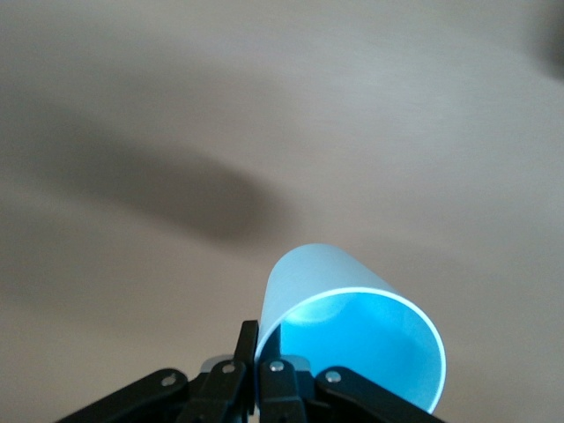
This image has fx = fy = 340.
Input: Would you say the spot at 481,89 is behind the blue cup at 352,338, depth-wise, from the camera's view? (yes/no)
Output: Yes
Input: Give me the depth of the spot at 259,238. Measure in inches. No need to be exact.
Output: 12 inches
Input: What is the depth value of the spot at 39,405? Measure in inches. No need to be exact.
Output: 15 inches
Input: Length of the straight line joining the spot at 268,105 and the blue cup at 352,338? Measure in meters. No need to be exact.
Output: 0.18 meters
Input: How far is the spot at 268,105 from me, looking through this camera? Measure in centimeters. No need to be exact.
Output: 27 centimeters
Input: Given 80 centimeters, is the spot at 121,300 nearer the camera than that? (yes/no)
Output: Yes
